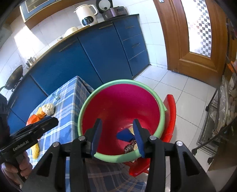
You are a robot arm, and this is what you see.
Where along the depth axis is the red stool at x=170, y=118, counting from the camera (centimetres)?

roughly 20.6 centimeters

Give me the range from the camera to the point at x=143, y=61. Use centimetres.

roughly 114.0 centimeters

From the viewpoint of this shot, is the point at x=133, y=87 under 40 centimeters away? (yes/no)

yes

